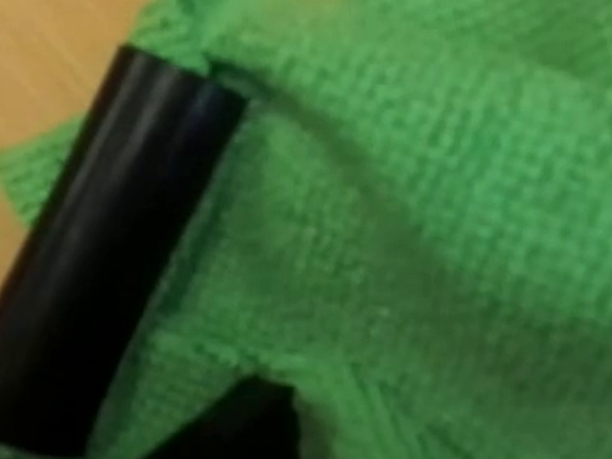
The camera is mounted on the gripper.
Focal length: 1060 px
Prompt: Q: distance between the green towel near column 583, row 150 and the point at column 516, row 114 in centimeters?
Response: about 0.9 centimeters

Prompt: In this image, is the green towel near column 583, row 150 over 5 centimeters away from the camera?
Response: yes

Prompt: Does the point at column 150, row 110 lie farther from the camera than the point at column 31, row 121?
Response: no

Prompt: Guess how far the point at column 207, row 98 is from the lens. [centimeters]
Response: about 14.2 centimeters

Prompt: How far would I have to move to get from the point at column 31, row 121 to the point at column 150, row 110 in a straight line in centimeters?
Response: about 3.4 centimeters

